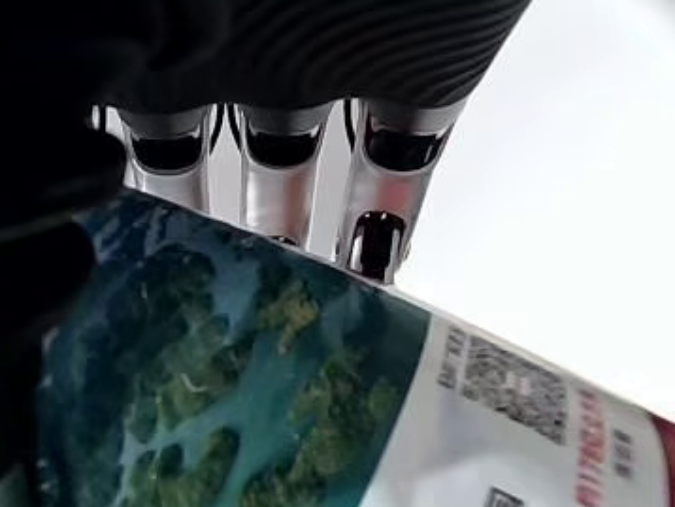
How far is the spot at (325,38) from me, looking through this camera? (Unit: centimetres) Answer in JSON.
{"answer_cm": 6.8}
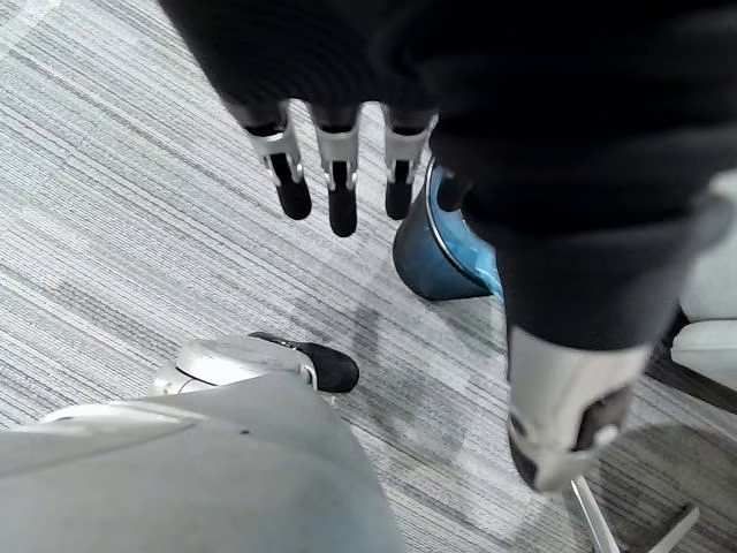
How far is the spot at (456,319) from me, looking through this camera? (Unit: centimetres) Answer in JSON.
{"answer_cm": 58.8}
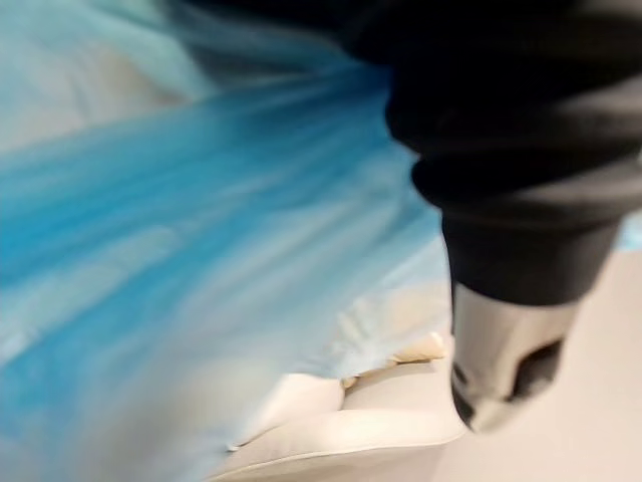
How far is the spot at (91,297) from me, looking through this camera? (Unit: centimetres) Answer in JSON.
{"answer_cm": 11.1}
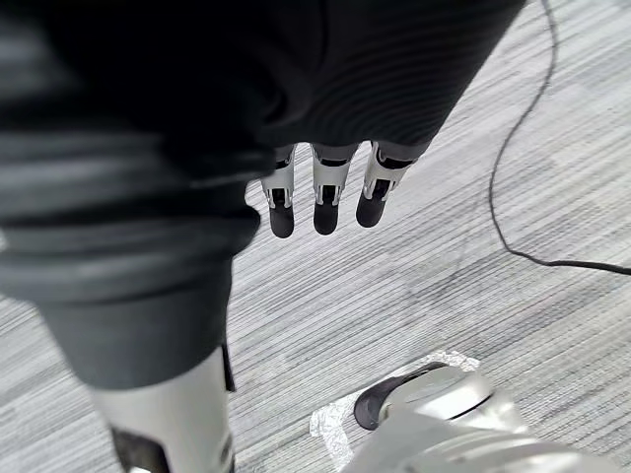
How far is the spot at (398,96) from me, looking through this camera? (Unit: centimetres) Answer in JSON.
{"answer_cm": 6.0}
